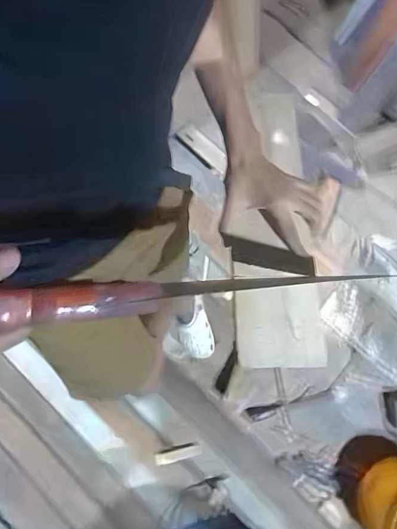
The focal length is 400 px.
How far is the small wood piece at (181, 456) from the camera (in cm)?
109.6
